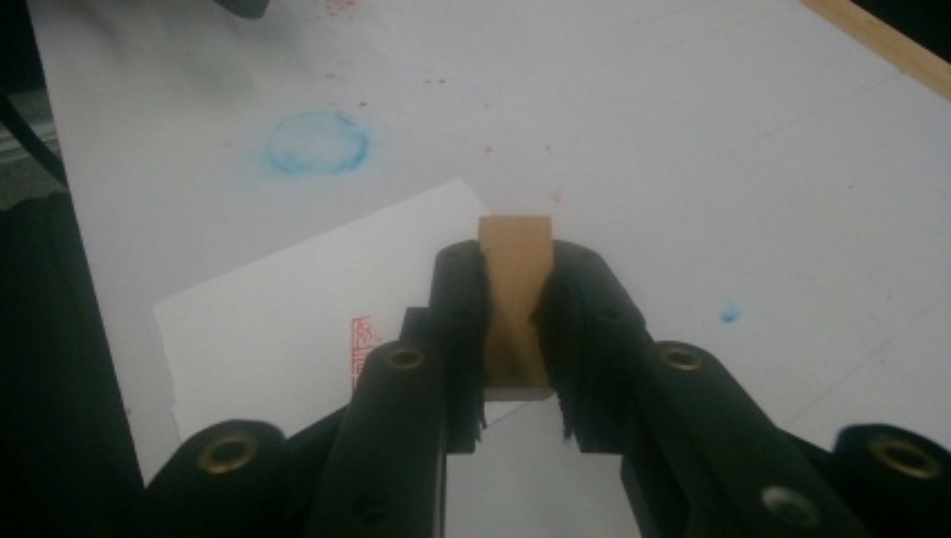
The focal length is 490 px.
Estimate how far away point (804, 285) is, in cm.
22.8
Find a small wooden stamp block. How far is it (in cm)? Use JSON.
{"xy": [512, 294], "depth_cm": 10.1}
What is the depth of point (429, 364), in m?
0.072
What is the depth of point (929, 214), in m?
0.265
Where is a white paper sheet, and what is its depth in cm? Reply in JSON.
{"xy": [279, 326], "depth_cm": 18.9}
